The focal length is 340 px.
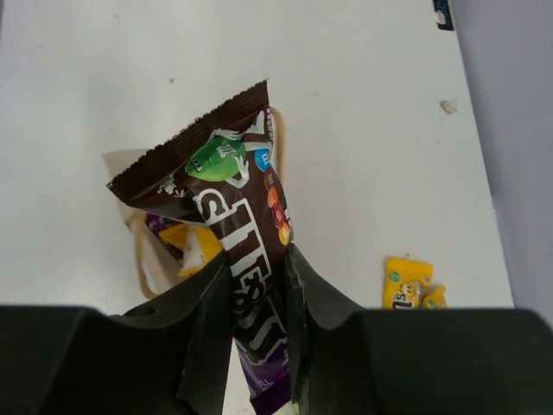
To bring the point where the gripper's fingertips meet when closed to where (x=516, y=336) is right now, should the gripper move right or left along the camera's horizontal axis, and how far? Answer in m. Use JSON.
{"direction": "right", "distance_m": 0.029}

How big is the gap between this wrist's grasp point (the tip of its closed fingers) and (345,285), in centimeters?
32.9

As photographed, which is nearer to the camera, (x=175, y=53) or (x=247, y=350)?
(x=247, y=350)

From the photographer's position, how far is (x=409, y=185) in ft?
1.673

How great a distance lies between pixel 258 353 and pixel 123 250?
320 mm

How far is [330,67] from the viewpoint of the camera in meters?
0.526

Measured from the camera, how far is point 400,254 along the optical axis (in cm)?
48.1

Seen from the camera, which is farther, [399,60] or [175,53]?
[399,60]

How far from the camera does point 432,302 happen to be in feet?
1.456

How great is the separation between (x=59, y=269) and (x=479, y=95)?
680 millimetres

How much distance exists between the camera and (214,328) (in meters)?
0.091

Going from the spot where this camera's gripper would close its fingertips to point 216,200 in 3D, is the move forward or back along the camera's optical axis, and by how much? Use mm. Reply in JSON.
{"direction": "back", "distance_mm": 39}

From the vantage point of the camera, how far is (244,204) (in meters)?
0.114

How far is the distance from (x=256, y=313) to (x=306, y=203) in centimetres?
34.6

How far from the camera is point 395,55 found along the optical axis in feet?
1.839

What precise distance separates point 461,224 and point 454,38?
1.122ft

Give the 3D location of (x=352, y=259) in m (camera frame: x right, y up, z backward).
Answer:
(0.104, -0.065, -0.464)

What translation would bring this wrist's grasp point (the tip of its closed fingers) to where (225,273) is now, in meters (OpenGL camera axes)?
(-0.010, -0.003, 0.040)

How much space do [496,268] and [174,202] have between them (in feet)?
1.810

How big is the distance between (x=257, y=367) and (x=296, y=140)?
388mm

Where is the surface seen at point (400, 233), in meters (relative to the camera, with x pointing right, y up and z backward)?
(0.179, -0.031, -0.489)

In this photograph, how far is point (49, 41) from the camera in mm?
436

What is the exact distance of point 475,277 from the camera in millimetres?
500

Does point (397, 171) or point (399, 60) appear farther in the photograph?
point (399, 60)

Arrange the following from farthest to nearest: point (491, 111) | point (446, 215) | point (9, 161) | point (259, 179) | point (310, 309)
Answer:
point (491, 111)
point (446, 215)
point (9, 161)
point (259, 179)
point (310, 309)

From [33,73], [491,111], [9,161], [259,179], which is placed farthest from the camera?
[491,111]

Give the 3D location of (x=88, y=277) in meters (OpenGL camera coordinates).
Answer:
(-0.217, -0.075, -0.386)
